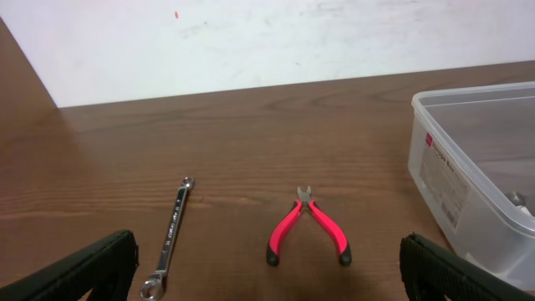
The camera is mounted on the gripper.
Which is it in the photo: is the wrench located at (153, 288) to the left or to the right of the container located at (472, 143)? left
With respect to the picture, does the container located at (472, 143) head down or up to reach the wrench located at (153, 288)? down
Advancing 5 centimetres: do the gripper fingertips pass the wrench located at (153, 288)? no
